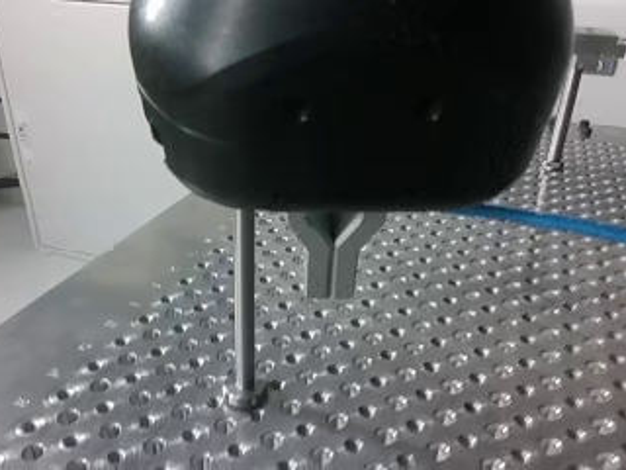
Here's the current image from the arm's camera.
1. Is the spot at 464,375 more in the foreground than the thin post @ 243,312? Write 1 for yes and 0 for no.
0
2. Between the spot at 597,386 and the thin post @ 243,312, how far is it?
162 mm
3. How far are the spot at 32,339 and the spot at 587,89 from each other?
983 mm
4. Identify whichever of the spot at 554,281 and the spot at 349,418 lies farther from the camera.
the spot at 554,281
5. From the camera, how far is the spot at 32,339?
278 mm
